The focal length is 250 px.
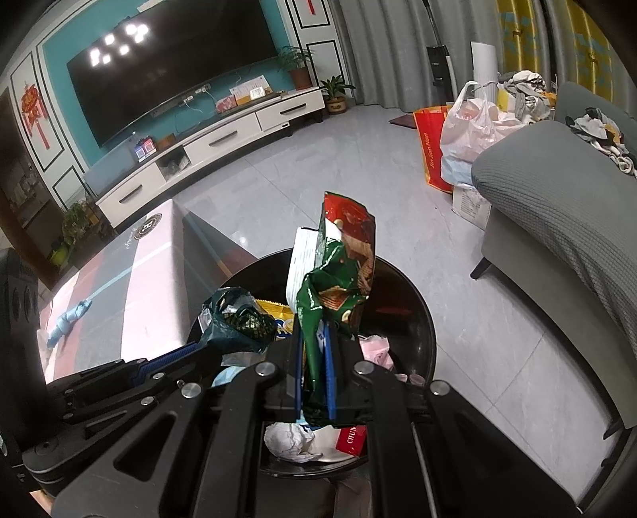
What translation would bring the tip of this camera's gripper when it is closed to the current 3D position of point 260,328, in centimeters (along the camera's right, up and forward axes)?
(-3.9, -1.2, 3.4)

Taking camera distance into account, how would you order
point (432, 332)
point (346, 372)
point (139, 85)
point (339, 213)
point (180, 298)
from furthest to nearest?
point (139, 85), point (180, 298), point (432, 332), point (339, 213), point (346, 372)

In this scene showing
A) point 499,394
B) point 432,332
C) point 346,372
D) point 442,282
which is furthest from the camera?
point 442,282

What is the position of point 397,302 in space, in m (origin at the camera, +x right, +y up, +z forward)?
(0.080, -0.042, 0.226)

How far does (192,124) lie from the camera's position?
1.635 m

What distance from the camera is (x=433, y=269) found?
2.305ft

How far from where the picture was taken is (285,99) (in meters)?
1.668

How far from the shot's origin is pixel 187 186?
171.5cm

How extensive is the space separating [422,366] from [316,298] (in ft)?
0.372

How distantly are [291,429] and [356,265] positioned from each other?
6.43 inches

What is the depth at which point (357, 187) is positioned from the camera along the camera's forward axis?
3.611ft

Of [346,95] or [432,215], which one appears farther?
[346,95]

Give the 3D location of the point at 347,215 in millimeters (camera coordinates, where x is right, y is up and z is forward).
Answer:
(18, 25, 139)

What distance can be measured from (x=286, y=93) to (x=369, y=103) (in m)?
0.920

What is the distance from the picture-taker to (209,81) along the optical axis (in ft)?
4.794

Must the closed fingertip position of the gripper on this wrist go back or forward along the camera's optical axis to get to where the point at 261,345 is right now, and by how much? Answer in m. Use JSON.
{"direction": "forward", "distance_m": 0.032}

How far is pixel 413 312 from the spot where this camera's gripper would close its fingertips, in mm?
111

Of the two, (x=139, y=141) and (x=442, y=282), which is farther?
(x=139, y=141)

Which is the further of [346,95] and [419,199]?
[346,95]

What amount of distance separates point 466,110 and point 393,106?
172.8 centimetres

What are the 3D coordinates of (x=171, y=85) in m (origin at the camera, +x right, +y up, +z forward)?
(-1.137, 1.370, 1.317)

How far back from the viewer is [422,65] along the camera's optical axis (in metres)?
1.324

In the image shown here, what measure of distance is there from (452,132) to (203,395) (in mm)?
847

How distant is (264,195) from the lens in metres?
1.259

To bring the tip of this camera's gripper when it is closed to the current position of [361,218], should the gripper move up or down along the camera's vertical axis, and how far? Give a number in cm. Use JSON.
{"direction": "up", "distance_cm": 6.1}

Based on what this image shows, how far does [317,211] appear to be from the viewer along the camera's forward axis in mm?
1041

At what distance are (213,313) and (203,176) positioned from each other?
1.928 meters
